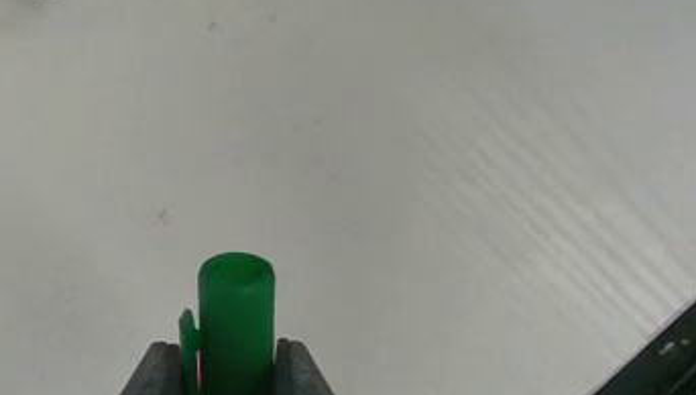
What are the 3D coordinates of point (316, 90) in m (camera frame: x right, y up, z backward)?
(-0.012, 0.036, -0.302)

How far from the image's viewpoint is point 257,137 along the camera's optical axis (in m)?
0.300

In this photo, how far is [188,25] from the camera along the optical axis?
30.2 cm

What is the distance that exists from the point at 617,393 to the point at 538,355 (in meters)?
0.029

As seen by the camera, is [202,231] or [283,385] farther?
[202,231]

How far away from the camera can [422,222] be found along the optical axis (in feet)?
0.986

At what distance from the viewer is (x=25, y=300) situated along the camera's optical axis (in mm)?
294

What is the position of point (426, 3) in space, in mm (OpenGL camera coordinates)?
(25, 65, -305)

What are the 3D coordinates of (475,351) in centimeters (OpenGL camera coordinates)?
(4.2, -5.2, -29.9)

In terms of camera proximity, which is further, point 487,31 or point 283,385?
point 487,31

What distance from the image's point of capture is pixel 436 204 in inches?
11.86

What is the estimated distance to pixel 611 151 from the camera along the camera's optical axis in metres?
0.305

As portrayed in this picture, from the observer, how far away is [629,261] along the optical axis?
30.3cm

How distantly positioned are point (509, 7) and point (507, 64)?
0.063 feet

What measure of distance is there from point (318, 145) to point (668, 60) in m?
0.119

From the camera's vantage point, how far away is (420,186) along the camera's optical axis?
301mm

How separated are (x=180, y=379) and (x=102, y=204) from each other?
0.620 feet

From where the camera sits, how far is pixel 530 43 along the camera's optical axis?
1.003 feet

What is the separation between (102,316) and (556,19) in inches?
7.21

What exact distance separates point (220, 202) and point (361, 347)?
0.068 m
